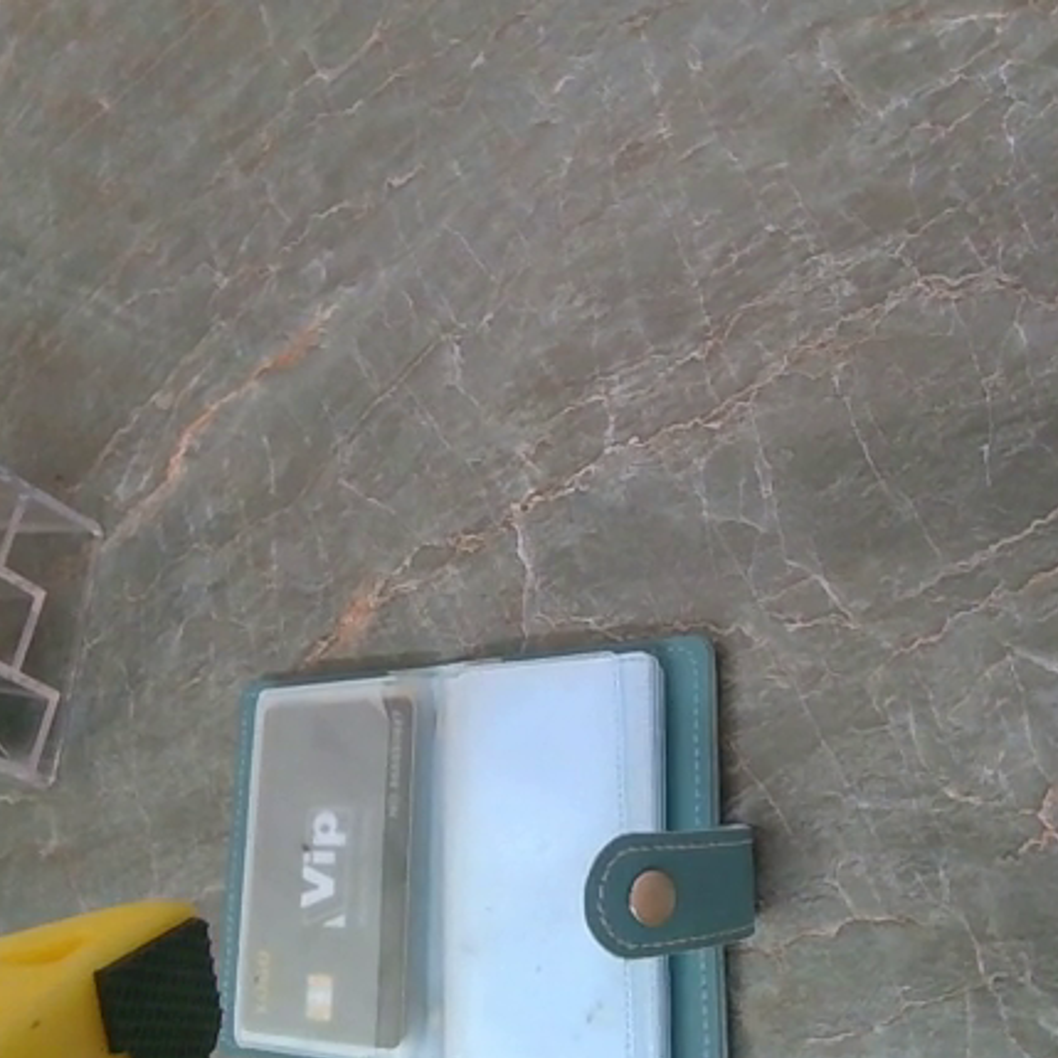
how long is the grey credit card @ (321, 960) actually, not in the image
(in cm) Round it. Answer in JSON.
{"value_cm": 9}
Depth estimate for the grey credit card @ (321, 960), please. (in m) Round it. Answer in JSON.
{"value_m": 0.25}
